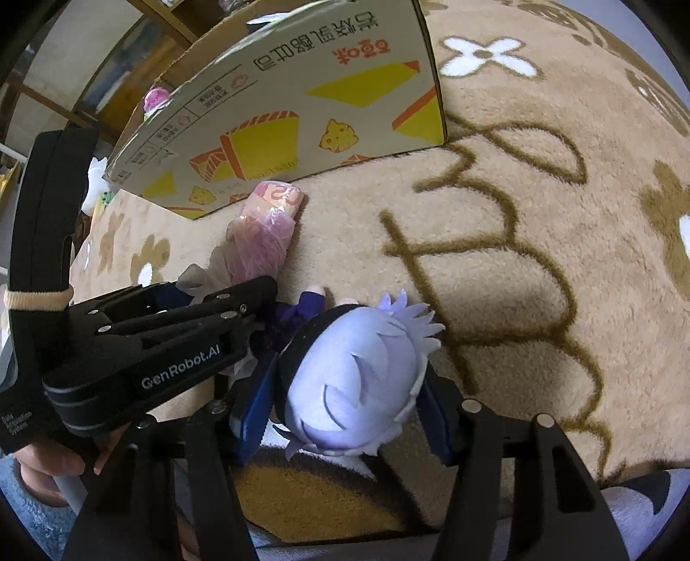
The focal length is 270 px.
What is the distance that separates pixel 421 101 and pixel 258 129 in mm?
91

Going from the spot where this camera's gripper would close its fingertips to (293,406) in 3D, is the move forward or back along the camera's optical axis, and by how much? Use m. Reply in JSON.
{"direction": "back", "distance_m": 0.039}

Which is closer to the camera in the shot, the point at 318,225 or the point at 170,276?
the point at 318,225

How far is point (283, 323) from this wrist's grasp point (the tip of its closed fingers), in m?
0.04

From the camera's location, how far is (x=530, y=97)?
11.7cm

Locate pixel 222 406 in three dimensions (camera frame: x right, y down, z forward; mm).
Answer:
(-40, 39, 74)

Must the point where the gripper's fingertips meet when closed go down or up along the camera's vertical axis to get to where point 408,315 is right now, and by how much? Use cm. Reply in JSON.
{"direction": "up", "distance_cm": 2.4}

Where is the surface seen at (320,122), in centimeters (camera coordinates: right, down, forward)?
(-1.3, -9.0, 12.7)

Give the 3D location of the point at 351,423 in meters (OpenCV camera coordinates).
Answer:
(0.002, 0.046, 0.081)

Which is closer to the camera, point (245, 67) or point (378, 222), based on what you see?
point (245, 67)

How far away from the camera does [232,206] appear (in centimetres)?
21.1

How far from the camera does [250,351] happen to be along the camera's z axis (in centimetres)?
15.8

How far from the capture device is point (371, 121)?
12.7 cm

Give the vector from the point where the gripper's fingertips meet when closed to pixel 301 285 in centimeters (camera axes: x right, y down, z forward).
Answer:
(-2.7, -3.7, 3.4)

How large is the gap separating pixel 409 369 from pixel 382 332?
17 mm

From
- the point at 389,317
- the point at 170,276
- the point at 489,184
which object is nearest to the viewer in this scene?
the point at 389,317

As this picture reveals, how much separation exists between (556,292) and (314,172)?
16.9 cm

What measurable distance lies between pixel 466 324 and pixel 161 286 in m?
0.18

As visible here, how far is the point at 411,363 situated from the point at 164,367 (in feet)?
0.28

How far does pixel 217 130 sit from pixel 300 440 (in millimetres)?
163

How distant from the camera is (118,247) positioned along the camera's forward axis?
318mm

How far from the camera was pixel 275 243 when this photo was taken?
0.530 ft

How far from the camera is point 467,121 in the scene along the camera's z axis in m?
0.14

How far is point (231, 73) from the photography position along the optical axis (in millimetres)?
84

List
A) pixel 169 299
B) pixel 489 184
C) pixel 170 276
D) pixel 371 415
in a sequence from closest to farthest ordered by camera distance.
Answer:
pixel 371 415
pixel 489 184
pixel 169 299
pixel 170 276

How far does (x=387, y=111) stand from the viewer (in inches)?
4.71

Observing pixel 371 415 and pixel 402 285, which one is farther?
pixel 402 285
